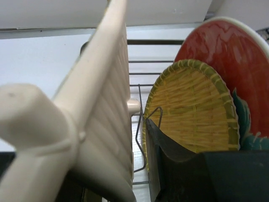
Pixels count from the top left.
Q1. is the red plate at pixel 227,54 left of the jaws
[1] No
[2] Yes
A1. 1

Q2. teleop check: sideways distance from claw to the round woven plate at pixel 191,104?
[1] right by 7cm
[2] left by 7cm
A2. 1

